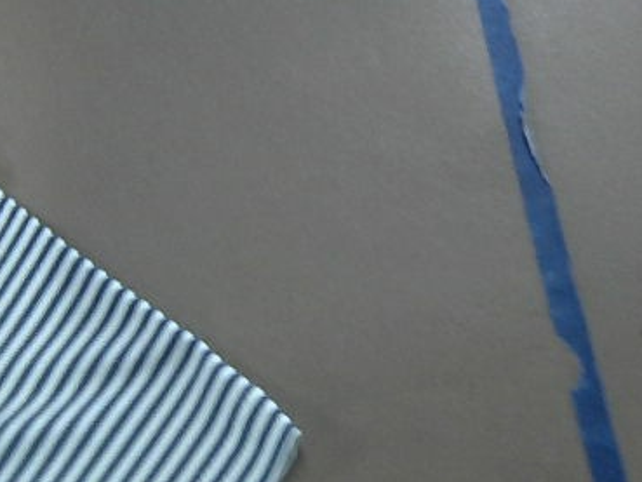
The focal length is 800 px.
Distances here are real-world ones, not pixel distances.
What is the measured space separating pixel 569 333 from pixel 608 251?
0.028 meters

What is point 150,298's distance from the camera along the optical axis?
27.5 cm

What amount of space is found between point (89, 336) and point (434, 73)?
14.4 cm

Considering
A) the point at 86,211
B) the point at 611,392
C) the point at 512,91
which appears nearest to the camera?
the point at 611,392

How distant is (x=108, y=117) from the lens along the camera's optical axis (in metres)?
0.289

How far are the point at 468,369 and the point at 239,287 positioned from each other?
8.0 centimetres

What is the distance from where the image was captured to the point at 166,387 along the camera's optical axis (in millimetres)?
267

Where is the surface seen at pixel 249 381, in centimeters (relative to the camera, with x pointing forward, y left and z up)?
(26.4, 2.3, -4.5)

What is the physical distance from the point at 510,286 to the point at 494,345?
0.76 inches

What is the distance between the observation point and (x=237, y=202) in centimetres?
27.4

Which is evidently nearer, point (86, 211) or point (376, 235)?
point (376, 235)

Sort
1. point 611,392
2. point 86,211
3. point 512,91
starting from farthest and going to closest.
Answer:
point 86,211, point 512,91, point 611,392

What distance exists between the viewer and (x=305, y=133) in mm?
273

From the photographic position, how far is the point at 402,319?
25.6cm

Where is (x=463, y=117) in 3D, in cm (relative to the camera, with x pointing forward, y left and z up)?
(26.2, -4.7, 4.1)

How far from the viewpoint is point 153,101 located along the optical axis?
287 mm

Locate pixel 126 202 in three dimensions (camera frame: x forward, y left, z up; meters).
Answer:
(0.283, 0.067, 0.013)

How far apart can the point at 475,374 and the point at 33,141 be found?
175 millimetres

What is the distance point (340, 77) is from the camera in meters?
0.273

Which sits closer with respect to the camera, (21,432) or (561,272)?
(561,272)

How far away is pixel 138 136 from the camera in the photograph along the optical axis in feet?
0.938

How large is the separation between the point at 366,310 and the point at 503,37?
10.2 centimetres

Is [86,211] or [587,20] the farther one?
[86,211]
